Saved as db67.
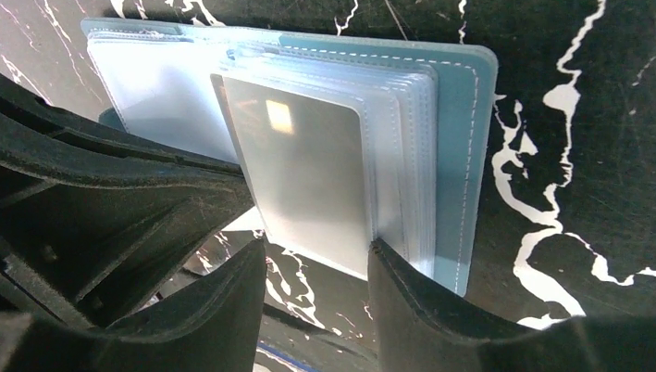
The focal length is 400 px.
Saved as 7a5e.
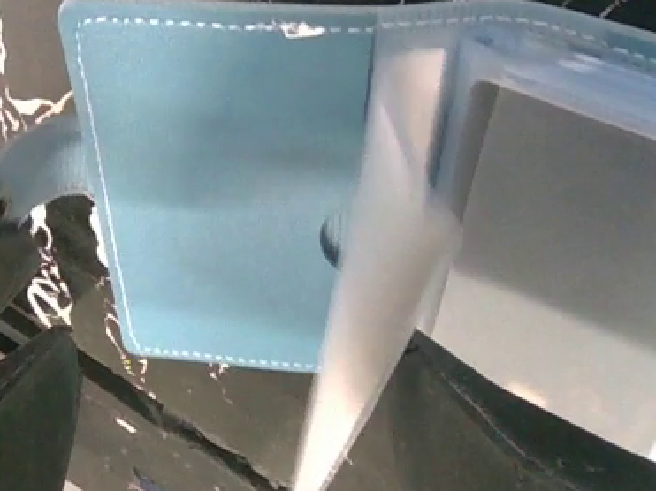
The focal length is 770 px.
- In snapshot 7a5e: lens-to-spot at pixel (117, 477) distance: 16 inches
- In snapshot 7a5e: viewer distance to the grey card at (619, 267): 6 inches
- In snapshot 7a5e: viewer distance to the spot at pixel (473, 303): 7 inches
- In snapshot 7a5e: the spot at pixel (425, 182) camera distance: 5 inches
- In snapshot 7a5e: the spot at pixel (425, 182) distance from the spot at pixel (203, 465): 9 inches
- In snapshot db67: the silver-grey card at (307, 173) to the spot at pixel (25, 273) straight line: 3 inches
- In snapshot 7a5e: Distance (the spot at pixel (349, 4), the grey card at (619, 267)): 3 inches
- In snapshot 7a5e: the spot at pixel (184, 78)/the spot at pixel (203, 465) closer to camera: The spot at pixel (184, 78)
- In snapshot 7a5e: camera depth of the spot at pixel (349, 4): 6 inches
